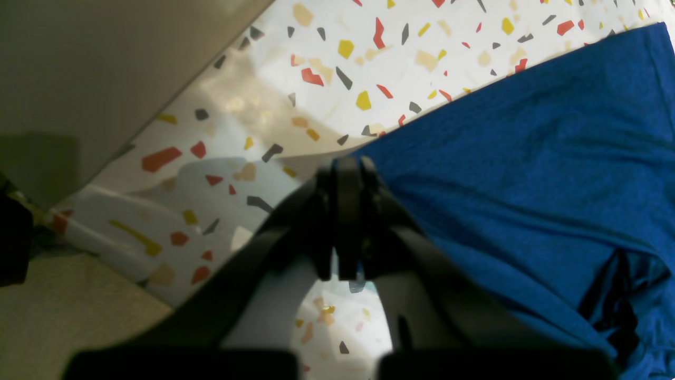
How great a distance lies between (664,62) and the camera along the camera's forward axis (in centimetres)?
28.6

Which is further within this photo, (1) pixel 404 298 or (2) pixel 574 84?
(2) pixel 574 84

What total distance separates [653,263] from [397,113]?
324 millimetres

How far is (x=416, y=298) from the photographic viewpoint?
67mm

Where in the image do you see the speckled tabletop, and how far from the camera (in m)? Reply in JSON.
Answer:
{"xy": [337, 63], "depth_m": 0.197}

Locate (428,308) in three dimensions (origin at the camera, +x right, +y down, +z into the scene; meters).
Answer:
(0.018, 0.025, 0.061)

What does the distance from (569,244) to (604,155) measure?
9.2 centimetres

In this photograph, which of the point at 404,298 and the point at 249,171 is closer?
the point at 404,298

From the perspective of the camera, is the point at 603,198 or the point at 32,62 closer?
the point at 32,62

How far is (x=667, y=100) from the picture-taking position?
0.958 ft

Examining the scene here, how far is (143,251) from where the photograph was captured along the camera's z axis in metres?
0.16

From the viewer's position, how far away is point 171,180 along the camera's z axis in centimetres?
17.1

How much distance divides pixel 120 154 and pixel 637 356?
48.2 cm

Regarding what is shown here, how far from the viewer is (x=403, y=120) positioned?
0.708ft

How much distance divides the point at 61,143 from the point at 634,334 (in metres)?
0.51

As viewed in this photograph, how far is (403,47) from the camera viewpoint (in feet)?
0.69

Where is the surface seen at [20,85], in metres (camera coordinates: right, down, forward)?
(-0.181, -0.060, 0.156)

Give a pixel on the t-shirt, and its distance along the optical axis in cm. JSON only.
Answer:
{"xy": [528, 174], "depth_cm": 24.8}

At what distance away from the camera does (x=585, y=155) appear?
26.3 cm
